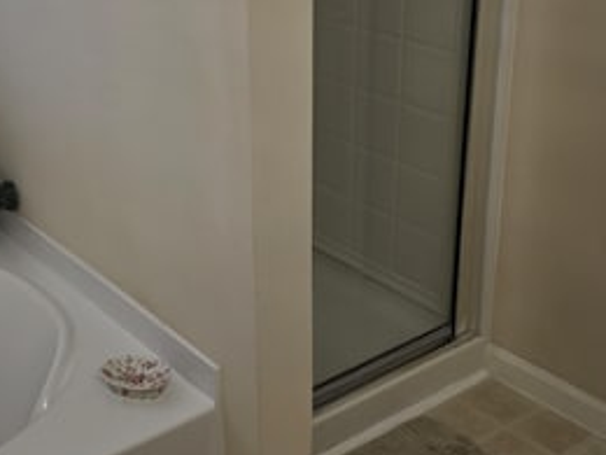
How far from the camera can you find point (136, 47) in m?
1.73

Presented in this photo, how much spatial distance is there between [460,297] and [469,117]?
46 cm

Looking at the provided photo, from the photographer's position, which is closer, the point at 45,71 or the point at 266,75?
the point at 266,75

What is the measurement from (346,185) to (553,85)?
0.56m

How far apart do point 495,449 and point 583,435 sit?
21 centimetres

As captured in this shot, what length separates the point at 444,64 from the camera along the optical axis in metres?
2.45

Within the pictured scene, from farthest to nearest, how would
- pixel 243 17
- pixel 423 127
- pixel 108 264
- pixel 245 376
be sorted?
pixel 423 127, pixel 108 264, pixel 245 376, pixel 243 17

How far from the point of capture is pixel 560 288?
2.45m

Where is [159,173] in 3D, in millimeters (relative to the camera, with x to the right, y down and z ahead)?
(-249, -93, 1795)

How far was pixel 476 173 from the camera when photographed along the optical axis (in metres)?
2.48

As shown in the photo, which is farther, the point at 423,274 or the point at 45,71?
the point at 423,274

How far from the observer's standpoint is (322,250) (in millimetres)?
2531

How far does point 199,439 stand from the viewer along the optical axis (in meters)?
1.83

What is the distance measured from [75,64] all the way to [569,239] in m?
1.15

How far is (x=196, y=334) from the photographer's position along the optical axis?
6.05 ft

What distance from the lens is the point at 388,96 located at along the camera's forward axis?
2.55 meters

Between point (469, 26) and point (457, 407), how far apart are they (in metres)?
0.90

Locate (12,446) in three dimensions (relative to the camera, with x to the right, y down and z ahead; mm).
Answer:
(-481, 364, 1706)

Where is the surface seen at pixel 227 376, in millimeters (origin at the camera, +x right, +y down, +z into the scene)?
(-131, 254, 1797)

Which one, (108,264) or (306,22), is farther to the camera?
(108,264)

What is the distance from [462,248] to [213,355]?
941 millimetres

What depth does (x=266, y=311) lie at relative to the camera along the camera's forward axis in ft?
5.53

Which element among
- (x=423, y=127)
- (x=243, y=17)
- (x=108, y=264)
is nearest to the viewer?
(x=243, y=17)
